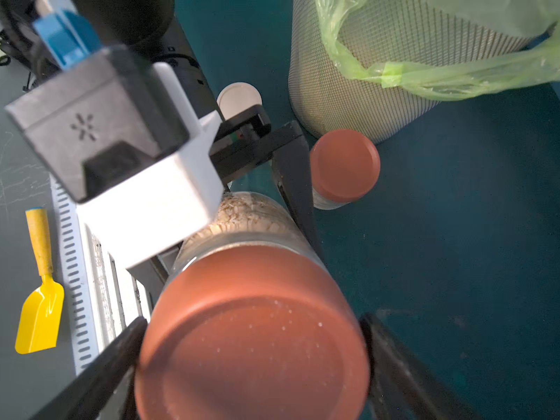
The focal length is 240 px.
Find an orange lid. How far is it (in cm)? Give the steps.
Pixel: (345, 156)
Endpoints: (343, 129), (347, 202)
Size in pixels = √((347 - 343)² + (202 - 129)²) = 73 px
Physical size ≈ 8.4 cm
Depth = focal length × physical size / size in pixels = 240 × 8.4 / 73 = 27.6 cm
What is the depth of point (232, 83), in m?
0.424
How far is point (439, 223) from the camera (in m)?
0.367
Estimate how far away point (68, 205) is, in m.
0.412
